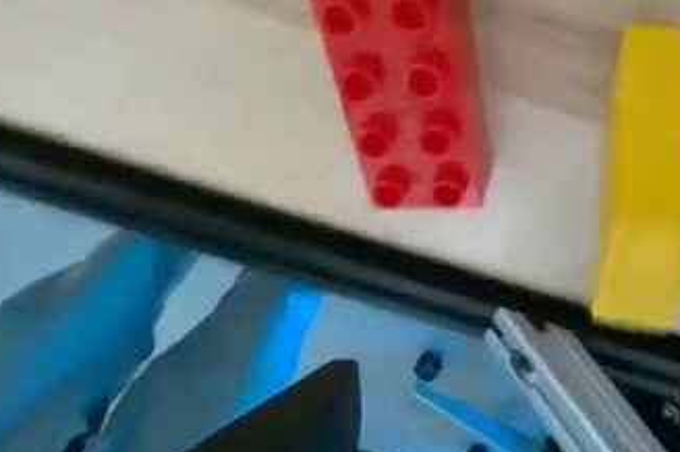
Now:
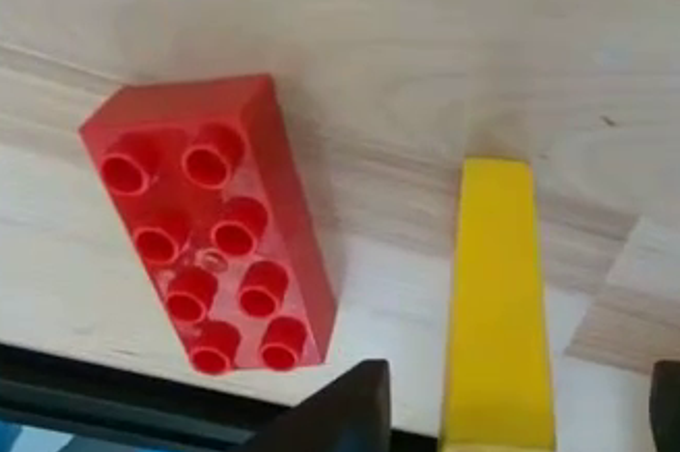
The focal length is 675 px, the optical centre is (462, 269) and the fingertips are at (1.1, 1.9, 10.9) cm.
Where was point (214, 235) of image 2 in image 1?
[408, 78]
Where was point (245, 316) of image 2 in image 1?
[423, 154]
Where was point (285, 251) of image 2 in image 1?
[459, 99]
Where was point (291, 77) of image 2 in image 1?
out of view
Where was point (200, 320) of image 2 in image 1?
[384, 157]
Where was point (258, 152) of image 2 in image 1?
[449, 5]
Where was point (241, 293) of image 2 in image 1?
[422, 133]
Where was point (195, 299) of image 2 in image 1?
[383, 137]
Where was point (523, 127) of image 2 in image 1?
out of view
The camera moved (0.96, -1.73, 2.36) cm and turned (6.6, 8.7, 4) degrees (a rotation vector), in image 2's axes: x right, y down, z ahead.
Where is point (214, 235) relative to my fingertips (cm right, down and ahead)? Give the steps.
Match in image 1: (408, 78)
Lens distortion: small
With the camera's turn undone = (408, 78) rotated by (-6.6, -8.7, -4) degrees = (295, 164)
Parallax in x = 295 - 214 = 81 px
Pixels from centre = 295 - 462 = -167 px
Depth = (focal length * move right - pixels from centre * move ahead) / parallax = (675 * 0.96 - (-167) * 2.36) / 81 = (648 - (-394.12)) / 81 = 1042.12 / 81 = 12.9 cm
Right of the camera = (x - centre x) * depth / focal length = (214 - 462) * 12.9 / 675 = -4.7 cm
Down from the camera = (y - centre y) * depth / focal length = (235 - 269) * 12.9 / 675 = -0.6 cm
Offset = (right, down, depth) - fingertips = (-4.7, -0.6, 12.9) - (1.1, 1.9, 10.9) = (-5.8, -2.5, 2.0) cm
Between the fingers? no
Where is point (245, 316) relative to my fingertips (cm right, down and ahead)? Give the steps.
Match in image 1: (423, 154)
Lens distortion: small
With the camera's turn undone = (423, 154) rotated by (-6.6, -8.7, -4) degrees = (314, 238)
Parallax in y = 238 - 316 = -78 px
Pixels from centre = 238 - 269 = -31 px
Depth = (focal length * move down - pixels from centre * move ahead) / parallax = (675 * (-1.73) - (-31) * 2.36) / (-78) = (-1167.75 - (-73.16)) / (-78) = -1094.59 / (-78) = 14.0 cm
Right of the camera = (x - centre x) * depth / focal length = (245 - 462) * 14.0 / 675 = -4.5 cm
Down from the camera = (y - centre y) * depth / focal length = (316 - 269) * 14.0 / 675 = 1.0 cm
Offset = (right, down, depth) - fingertips = (-4.5, 1.0, 14.0) - (1.1, 1.9, 10.9) = (-5.6, -0.9, 3.1) cm
Between the fingers? no
